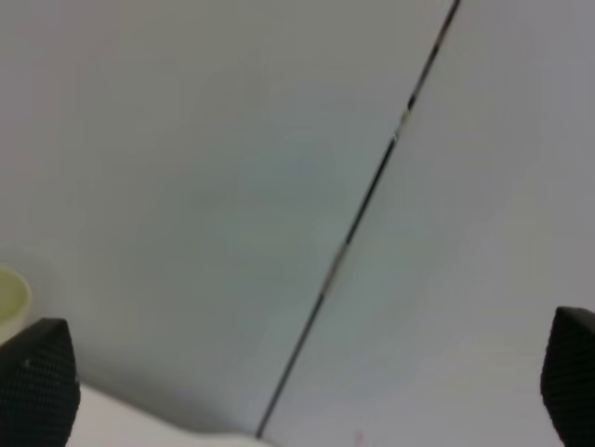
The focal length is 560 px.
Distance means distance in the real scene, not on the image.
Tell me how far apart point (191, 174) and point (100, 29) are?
111 millimetres

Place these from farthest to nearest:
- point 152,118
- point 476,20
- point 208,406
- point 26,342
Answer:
point 208,406
point 152,118
point 476,20
point 26,342

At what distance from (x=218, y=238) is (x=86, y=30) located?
0.17m

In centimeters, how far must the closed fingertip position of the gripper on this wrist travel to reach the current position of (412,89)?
26.2

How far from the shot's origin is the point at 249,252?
1.353ft

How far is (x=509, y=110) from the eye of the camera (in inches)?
13.29

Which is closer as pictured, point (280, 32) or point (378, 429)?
point (280, 32)

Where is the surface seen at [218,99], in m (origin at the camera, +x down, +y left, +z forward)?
(-0.085, 0.051, 0.373)

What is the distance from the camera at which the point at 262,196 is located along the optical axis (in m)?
0.39

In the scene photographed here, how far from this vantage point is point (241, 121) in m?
0.38

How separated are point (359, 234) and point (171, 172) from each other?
0.461ft

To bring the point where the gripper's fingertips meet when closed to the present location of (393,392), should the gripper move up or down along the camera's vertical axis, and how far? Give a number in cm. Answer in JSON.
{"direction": "down", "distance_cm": 9.6}

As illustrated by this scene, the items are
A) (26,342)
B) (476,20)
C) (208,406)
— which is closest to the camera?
(26,342)

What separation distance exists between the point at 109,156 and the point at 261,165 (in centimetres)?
11.4

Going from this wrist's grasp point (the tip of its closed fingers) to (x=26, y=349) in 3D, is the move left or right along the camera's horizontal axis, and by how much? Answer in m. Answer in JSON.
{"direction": "left", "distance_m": 0.052}

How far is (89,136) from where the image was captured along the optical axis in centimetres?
40.5

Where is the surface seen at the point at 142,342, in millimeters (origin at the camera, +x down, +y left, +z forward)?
(96, 127, 468)

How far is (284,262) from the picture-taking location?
1.343 feet

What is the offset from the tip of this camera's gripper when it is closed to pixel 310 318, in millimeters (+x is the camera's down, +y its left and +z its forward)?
(38, -7, 304)

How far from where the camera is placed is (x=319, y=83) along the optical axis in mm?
355

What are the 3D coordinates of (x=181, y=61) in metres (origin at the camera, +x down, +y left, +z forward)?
(-0.108, 0.074, 0.369)

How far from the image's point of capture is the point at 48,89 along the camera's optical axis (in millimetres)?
397

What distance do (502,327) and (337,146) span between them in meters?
0.17

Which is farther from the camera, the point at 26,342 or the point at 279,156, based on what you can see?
the point at 279,156

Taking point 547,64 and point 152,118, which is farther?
point 152,118

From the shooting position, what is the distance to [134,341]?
47.0 centimetres

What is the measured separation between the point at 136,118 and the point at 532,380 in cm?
33.5
